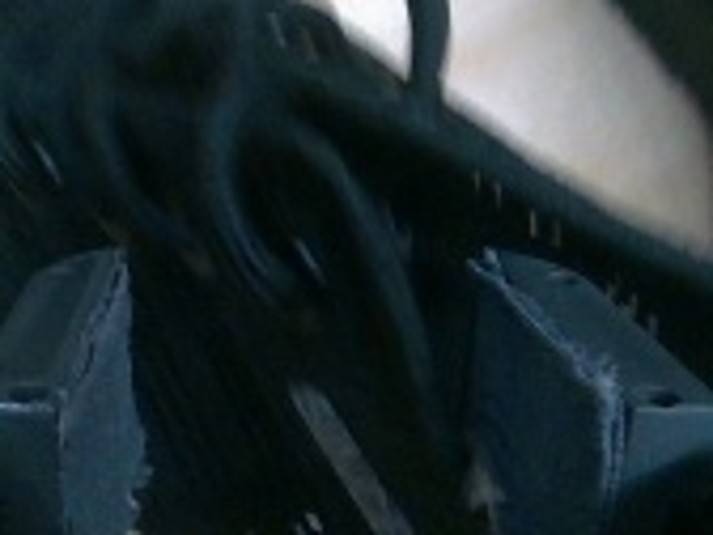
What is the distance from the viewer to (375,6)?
0.23 metres

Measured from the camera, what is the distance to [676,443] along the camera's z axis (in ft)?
0.26

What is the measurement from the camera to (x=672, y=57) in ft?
0.75

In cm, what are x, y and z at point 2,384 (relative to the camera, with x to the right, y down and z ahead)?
(-2.9, 1.0, 7.3)

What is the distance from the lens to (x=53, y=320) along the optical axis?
0.279 ft

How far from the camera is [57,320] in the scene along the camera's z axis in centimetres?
8.5

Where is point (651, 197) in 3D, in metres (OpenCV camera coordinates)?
(0.066, -0.016, 0.223)

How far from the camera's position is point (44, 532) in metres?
0.07

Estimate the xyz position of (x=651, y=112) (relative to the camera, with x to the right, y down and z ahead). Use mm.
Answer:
(68, -36, 231)

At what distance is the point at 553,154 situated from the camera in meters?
0.22

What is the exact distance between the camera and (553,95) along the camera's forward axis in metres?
0.23

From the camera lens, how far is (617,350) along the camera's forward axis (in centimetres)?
8.6
